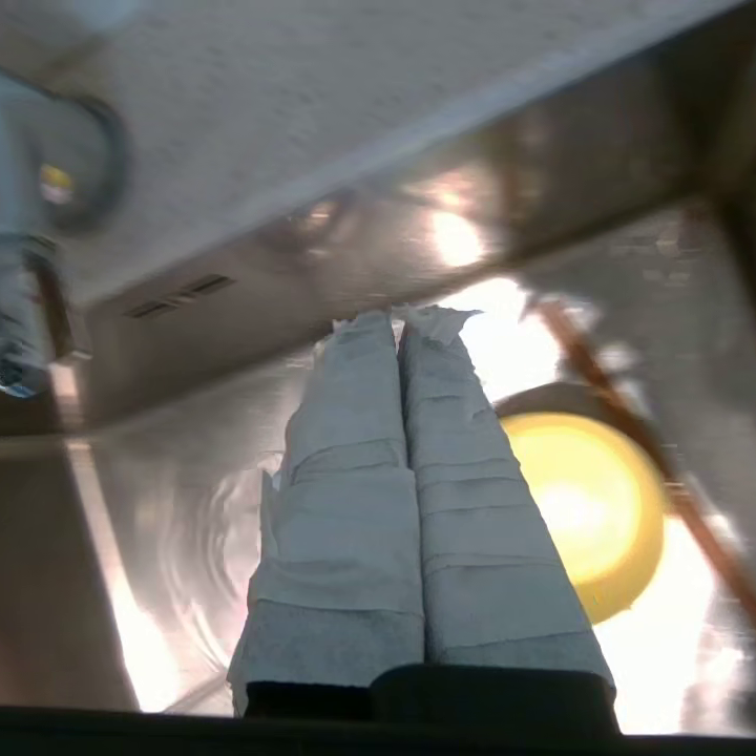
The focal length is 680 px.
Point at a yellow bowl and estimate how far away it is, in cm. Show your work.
Location: (597, 486)
Edges: (564, 414), (642, 590)
Size in pixels = √((642 - 564)² + (590 - 414)²) = 193 px
Real size ≈ 10.7 cm
Depth = focal length · real size / size in pixels = 680 · 10.7 / 193 = 37.7 cm
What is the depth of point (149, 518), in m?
0.519
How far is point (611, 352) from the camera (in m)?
0.389
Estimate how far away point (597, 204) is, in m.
0.350
